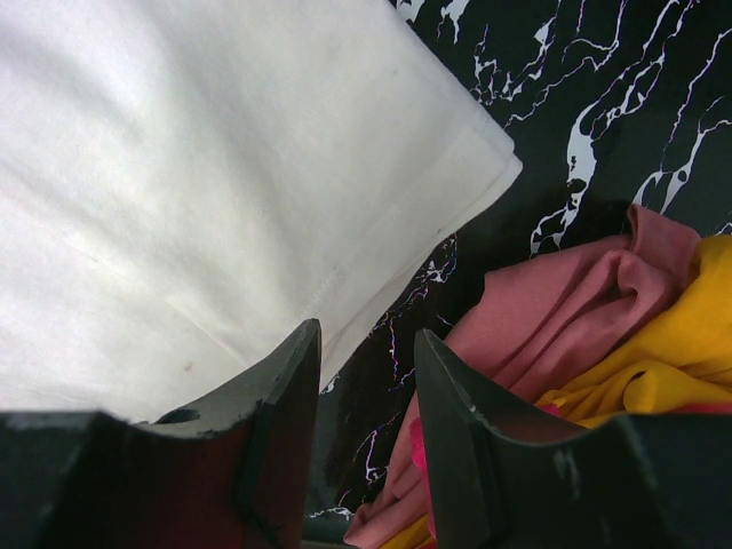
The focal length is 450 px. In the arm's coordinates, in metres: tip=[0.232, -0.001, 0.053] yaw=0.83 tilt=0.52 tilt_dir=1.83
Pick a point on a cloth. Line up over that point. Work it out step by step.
Cloth: pixel (227, 172)
Spot straight below the gripper: (339, 291)
Error right in the picture ≈ -0.036 m
Error up in the picture ≈ 0.050 m
Picture right, in the arm's axes = (cos(yaw), sin(yaw)) = (cos(0.83), sin(0.83)) = (0.675, 0.738)
Picture up, in the arm's axes = (-sin(yaw), cos(yaw)) = (-0.738, 0.675)
Move = error right × picture right + error up × picture up = -0.036 × (0.675, 0.738) + 0.050 × (-0.738, 0.675) = (-0.061, 0.007) m
Target = tip + move = (0.232, -0.001) + (-0.061, 0.007) = (0.171, 0.006) m
Distance to move = √((-0.061)² + 0.007²) = 0.061 m
Lined up before moving (within 0.02 m)? 0.061 ≥ 0.02, so no
